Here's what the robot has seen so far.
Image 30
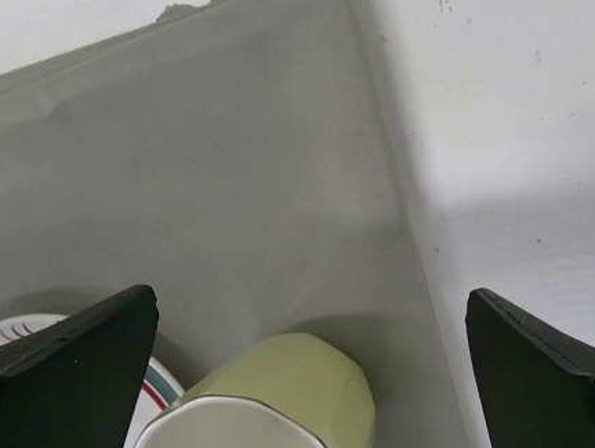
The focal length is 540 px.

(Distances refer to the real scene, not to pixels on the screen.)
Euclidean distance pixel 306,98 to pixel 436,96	6.5 centimetres.
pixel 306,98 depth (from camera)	26.5 centimetres.
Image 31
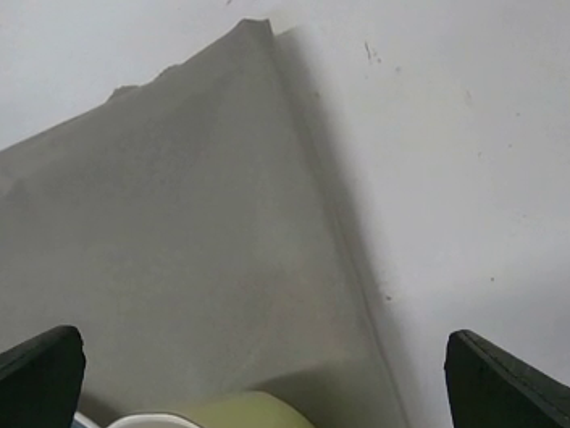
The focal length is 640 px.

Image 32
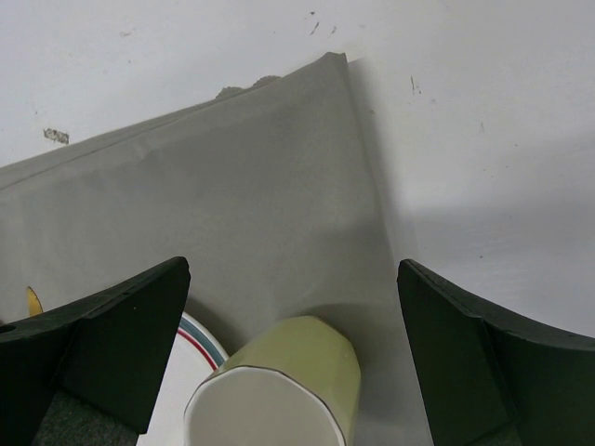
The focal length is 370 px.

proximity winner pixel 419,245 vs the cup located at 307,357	The cup located at 307,357.
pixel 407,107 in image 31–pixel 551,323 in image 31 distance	12.3 centimetres.
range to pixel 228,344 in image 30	29.8 centimetres.
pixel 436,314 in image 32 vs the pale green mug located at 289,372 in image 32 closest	Pixel 436,314 in image 32.
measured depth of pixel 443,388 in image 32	9.6 centimetres.
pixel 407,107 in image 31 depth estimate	31.7 centimetres.
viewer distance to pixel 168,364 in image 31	32.8 centimetres.
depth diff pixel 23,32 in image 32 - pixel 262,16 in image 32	6.1 centimetres.
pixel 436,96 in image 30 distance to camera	26.6 centimetres.
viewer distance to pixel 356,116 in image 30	25.7 centimetres.
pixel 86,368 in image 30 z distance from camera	11.4 centimetres.
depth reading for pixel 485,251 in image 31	29.6 centimetres.
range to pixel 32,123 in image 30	31.3 centimetres.
